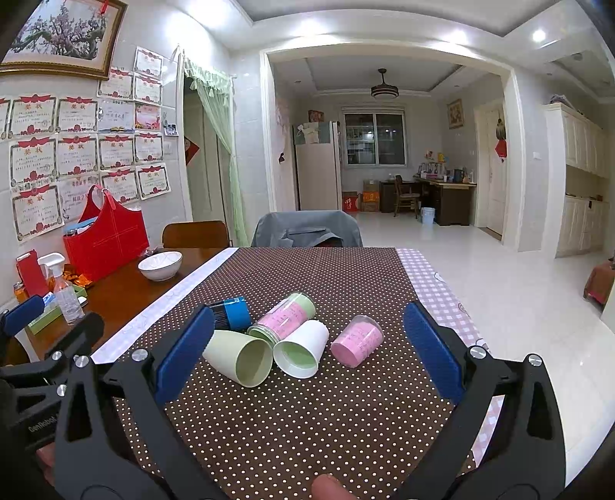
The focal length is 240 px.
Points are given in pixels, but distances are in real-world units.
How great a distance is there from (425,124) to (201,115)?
4410 millimetres

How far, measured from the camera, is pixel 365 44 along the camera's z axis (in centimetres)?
190.8

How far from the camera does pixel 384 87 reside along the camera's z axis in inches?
121.53

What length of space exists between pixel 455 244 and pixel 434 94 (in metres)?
3.27

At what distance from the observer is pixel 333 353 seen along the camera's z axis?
1.144 ft

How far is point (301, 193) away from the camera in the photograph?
13.286 feet

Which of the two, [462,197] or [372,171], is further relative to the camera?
[372,171]

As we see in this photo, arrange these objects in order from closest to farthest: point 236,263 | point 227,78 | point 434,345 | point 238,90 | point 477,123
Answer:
point 434,345
point 236,263
point 227,78
point 238,90
point 477,123

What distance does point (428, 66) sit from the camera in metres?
2.65

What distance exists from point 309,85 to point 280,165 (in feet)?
6.84

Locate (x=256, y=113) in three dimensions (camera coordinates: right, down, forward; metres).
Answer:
(-0.554, -1.335, 2.266)

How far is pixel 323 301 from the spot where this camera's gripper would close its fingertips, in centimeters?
42.3

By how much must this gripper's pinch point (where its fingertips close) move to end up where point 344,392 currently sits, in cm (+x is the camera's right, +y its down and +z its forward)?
(5.1, 18.7, 16.0)

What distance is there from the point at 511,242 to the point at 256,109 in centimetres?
357.5

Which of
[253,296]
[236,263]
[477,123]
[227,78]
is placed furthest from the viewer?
[477,123]

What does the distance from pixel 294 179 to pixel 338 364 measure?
3707 millimetres

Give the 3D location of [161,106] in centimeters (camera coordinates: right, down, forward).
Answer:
(-99.2, -88.5, 119.4)

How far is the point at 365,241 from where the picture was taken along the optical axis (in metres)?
3.09

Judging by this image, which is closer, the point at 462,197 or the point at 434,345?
the point at 434,345

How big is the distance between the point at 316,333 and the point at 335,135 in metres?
3.81

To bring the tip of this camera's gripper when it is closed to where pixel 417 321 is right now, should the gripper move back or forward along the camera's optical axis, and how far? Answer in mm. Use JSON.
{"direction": "back", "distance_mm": 35}

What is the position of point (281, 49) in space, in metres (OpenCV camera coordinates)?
(-0.300, -2.101, 2.014)

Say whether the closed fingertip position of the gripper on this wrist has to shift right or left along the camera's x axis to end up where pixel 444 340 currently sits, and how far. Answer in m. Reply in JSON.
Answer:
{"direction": "right", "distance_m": 0.051}

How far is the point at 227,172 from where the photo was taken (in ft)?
7.81

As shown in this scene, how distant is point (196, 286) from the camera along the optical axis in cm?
62.9

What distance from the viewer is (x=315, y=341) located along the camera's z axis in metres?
0.34

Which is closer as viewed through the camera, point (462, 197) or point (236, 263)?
point (236, 263)
